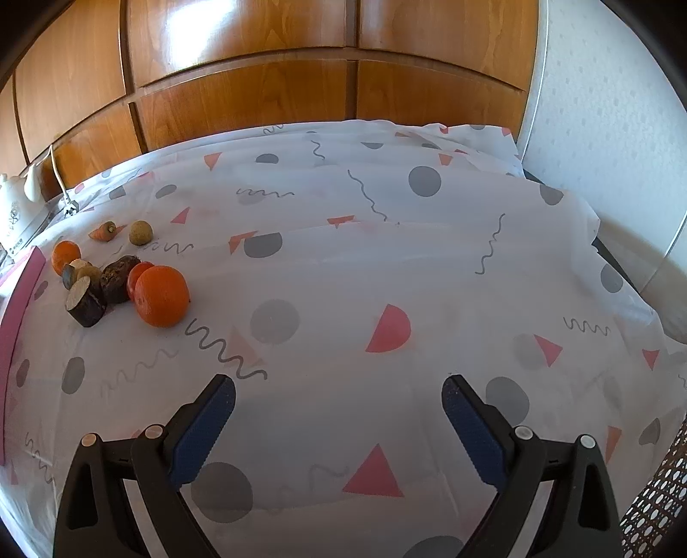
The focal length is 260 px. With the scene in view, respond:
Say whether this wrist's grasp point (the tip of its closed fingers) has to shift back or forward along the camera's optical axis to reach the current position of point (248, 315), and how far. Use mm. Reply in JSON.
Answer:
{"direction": "forward", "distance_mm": 26}

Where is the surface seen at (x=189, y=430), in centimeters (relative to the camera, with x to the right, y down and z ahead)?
(-4.8, 4.3, 6.8)

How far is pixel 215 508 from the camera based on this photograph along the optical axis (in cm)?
8.0

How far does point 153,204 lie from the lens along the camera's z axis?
251 millimetres

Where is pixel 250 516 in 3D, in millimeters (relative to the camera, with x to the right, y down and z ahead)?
(-38, 94, 80)

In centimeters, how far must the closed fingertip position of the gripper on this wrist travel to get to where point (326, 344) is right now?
1.9

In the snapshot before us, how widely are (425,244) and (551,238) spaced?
5.64 inches

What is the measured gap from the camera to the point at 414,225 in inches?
8.42

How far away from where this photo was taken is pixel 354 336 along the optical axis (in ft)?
0.478

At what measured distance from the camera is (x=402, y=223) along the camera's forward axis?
0.215m

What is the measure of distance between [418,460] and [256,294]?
135 mm

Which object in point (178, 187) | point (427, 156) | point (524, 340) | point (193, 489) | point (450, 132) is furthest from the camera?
point (450, 132)

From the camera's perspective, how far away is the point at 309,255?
0.619 ft

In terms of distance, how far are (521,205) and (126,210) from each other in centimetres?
45.4

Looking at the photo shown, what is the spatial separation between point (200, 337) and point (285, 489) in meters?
0.100

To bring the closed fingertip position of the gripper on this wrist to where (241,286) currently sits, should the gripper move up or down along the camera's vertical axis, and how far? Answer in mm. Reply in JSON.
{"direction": "up", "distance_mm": 45}

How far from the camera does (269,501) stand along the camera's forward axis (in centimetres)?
8.7

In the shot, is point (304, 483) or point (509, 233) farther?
point (509, 233)

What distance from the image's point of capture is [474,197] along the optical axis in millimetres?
209

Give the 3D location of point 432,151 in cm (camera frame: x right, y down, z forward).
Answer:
(12.8, -20.0, 30.2)

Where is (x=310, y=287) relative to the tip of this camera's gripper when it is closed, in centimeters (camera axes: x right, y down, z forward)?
(-1.9, -4.4, 4.0)

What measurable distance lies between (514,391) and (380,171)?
0.703 ft

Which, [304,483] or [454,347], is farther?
[454,347]

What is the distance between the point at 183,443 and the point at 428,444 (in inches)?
4.05

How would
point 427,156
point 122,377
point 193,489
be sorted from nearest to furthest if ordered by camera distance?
point 193,489 → point 122,377 → point 427,156

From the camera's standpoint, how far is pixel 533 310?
0.158 meters

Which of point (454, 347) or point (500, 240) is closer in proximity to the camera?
point (454, 347)
